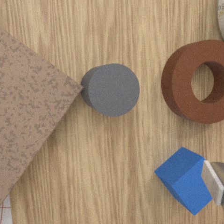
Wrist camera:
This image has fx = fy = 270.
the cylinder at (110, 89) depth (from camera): 0.169 m
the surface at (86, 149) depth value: 0.208 m
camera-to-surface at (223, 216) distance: 0.247 m
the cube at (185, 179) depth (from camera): 0.196 m
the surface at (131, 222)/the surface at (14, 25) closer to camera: the surface at (14, 25)
